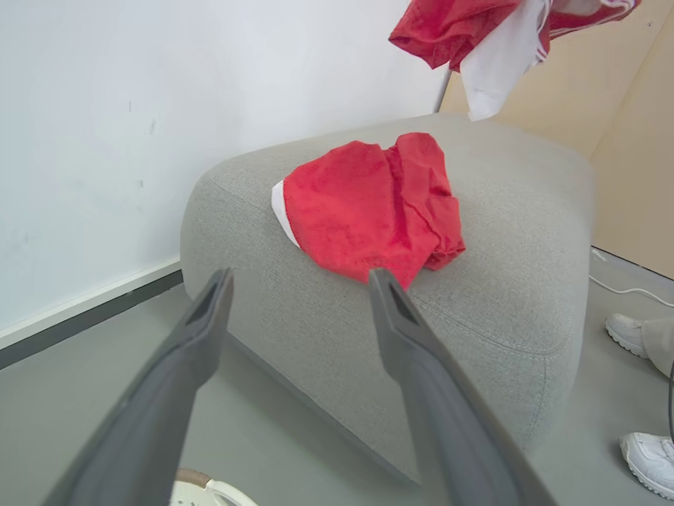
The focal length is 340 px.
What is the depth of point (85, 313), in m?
0.610
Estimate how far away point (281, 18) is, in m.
0.640
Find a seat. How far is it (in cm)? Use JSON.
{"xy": [481, 310], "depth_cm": 34.6}
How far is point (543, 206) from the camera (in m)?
0.532
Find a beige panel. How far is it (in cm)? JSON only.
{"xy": [670, 140], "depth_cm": 110.3}
